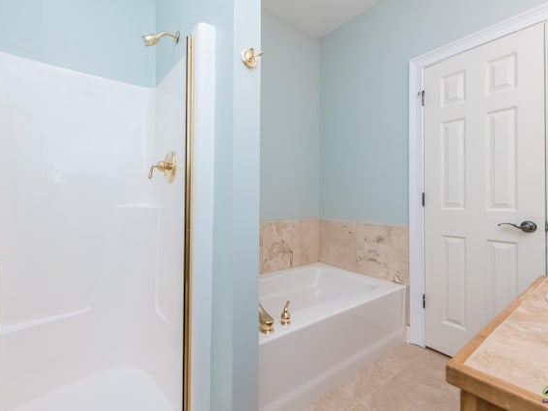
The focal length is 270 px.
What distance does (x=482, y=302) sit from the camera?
1.67 metres

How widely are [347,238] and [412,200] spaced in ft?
2.04

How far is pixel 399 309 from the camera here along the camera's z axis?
6.38 feet

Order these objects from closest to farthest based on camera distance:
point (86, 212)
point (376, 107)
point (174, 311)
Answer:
point (174, 311), point (86, 212), point (376, 107)

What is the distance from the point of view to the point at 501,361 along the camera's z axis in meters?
0.51

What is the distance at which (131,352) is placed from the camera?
4.80 ft

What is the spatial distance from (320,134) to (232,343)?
2.09m

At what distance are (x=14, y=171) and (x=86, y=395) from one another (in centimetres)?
110

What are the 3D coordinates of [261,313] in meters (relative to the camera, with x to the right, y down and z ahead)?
(-0.06, 0.52, 1.32)

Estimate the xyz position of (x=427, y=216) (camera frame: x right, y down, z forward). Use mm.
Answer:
(1043, 72, 1902)

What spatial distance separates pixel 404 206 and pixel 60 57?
226 cm

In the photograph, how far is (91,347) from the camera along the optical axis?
1387 millimetres

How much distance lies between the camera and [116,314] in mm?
1459

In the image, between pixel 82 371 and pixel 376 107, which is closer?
pixel 82 371

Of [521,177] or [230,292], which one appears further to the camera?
[521,177]

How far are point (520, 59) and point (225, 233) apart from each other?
1.82 meters

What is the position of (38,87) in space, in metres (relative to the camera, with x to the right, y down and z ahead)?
(-1.13, -0.57, 1.27)

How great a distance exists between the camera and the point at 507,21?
156cm

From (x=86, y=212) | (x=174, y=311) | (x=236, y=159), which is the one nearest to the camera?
(x=236, y=159)

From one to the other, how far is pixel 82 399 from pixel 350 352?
138cm

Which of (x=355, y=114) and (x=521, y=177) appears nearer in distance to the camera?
(x=521, y=177)

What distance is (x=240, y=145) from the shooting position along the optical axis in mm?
1006

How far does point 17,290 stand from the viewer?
48.0 inches
